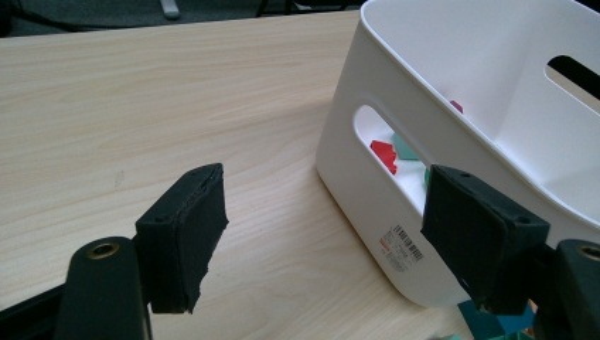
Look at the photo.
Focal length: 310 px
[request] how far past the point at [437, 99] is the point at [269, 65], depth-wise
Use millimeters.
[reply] 236
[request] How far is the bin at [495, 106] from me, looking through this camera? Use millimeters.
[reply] 351
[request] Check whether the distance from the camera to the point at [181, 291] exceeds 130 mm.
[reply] no
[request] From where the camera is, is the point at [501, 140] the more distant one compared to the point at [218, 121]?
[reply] yes
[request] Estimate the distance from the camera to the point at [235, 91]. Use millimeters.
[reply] 337
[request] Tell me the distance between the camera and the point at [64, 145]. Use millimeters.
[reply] 257
